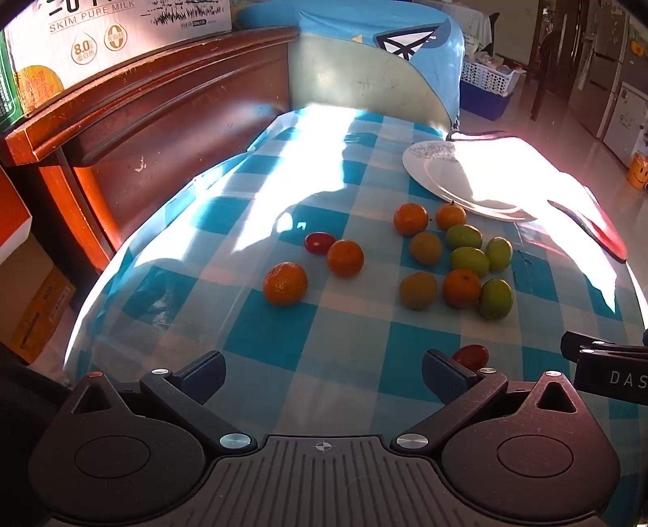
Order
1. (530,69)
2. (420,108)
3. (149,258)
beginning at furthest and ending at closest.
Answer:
(530,69) > (420,108) > (149,258)

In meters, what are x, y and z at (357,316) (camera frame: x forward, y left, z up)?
(0.223, -0.024, -0.027)

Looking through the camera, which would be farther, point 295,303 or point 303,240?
point 303,240

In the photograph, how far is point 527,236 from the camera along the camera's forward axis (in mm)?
284

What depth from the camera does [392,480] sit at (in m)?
0.048

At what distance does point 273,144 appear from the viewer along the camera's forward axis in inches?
16.65

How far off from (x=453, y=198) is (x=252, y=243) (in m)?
0.219

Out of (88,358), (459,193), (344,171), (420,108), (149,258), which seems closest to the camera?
(88,358)

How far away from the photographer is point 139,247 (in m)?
0.263

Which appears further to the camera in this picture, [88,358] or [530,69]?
[530,69]

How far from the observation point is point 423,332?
214 millimetres

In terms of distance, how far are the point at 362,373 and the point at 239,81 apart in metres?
0.388

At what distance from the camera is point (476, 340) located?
0.681 feet

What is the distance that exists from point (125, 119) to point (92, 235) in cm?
10.8

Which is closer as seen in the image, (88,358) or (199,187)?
(88,358)

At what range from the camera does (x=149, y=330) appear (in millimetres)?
212

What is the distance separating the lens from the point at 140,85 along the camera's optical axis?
0.182 m

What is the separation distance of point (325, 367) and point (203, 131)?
299mm

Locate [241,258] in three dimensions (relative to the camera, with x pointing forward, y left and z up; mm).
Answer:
(262, 75, 19)

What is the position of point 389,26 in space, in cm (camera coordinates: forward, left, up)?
(36.3, -10.6, 42.1)

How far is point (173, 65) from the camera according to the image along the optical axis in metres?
0.204

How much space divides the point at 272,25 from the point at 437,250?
511 mm

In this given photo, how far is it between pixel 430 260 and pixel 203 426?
0.223 metres
